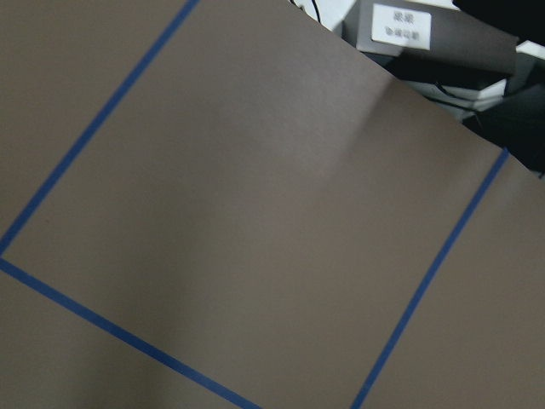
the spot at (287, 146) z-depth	434 millimeters.
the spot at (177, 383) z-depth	399 millimeters.
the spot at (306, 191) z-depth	434 millimeters.
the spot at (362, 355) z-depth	431 millimeters.
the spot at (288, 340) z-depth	420 millimeters.
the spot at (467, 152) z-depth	468 millimeters.
